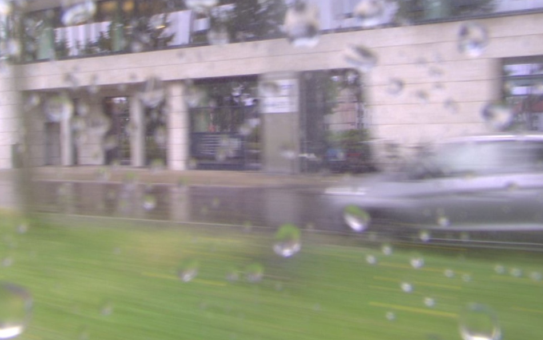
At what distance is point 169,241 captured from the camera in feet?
19.0

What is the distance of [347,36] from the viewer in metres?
18.5

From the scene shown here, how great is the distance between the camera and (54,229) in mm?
7143

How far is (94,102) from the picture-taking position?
2628 cm

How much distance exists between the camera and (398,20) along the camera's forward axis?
1822cm

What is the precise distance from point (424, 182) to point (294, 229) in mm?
2816

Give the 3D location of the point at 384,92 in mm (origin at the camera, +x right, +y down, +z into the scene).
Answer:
(3607, -2409, 18123)

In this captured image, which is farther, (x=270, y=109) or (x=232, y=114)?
(x=232, y=114)

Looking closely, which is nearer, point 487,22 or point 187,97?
point 487,22

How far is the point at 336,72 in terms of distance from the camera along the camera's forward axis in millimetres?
19230

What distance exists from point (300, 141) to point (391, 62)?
14233mm

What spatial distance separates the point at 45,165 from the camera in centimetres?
2551

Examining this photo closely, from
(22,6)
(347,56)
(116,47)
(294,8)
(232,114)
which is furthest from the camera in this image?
(232,114)

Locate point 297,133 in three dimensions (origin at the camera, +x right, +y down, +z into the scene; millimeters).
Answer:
(202, -281, 4427)

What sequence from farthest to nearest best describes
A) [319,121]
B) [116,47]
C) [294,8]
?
1. [116,47]
2. [319,121]
3. [294,8]

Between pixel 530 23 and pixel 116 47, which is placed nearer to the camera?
pixel 530 23

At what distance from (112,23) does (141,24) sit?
4.32 meters

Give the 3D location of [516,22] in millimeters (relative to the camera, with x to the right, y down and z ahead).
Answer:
(7083, -4108, 16379)

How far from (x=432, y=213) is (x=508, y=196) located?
0.84m

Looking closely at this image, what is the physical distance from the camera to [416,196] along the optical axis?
6.78 meters

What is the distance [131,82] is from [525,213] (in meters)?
19.3

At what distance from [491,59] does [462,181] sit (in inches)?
451

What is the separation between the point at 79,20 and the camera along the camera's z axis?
26530 mm
